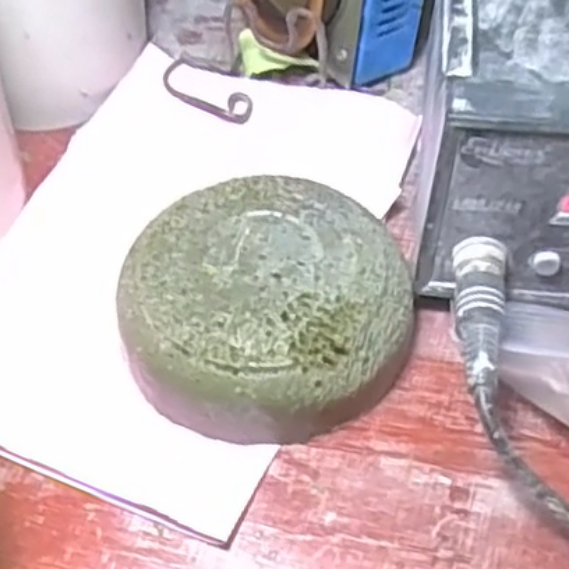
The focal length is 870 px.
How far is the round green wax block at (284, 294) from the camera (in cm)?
31.8
